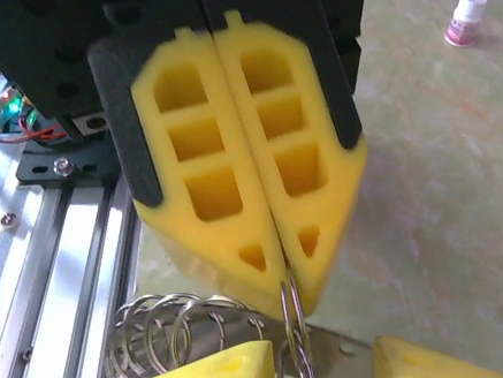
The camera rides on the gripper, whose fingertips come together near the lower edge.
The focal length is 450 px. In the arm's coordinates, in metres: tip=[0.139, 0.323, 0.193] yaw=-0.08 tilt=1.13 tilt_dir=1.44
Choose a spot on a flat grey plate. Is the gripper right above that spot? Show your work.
Flat grey plate: at (349, 354)
Going straight down, the gripper lands: below the picture
Offset right in the picture ≈ 0.035 m
Offset up in the picture ≈ 0.063 m
Picture right, in the arm's axes = (cos(yaw), sin(yaw)) = (cos(-0.08), sin(-0.08)) = (0.997, -0.080)
Picture up, in the arm's axes = (-sin(yaw), cos(yaw)) = (0.080, 0.997)
Move = offset right · picture right + offset up · picture up = 0.035 · (0.997, -0.080) + 0.063 · (0.080, 0.997) = (0.040, 0.060) m
Goal = tip + move = (0.139, 0.323) + (0.040, 0.060) = (0.179, 0.383) m
Length of the move = √(0.040² + 0.060²) = 0.072 m
Lined up (within 0.02 m)? 0.072 ≥ 0.02, so no
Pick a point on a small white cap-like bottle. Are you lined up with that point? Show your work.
Small white cap-like bottle: at (467, 16)
Going straight down, the gripper lands: below the picture
Offset right in the picture ≈ 0.169 m
Offset up in the picture ≈ 0.385 m
Picture right, in the arm's axes = (cos(yaw), sin(yaw)) = (cos(-0.08), sin(-0.08)) = (0.997, -0.080)
Picture up, in the arm's axes = (-sin(yaw), cos(yaw)) = (0.080, 0.997)
Move = offset right · picture right + offset up · picture up = 0.169 · (0.997, -0.080) + 0.385 · (0.080, 0.997) = (0.199, 0.370) m
Goal = tip + move = (0.139, 0.323) + (0.199, 0.370) = (0.338, 0.693) m
Length of the move = √(0.199² + 0.370²) = 0.420 m
Lined up (within 0.02 m)? 0.420 ≥ 0.02, so no
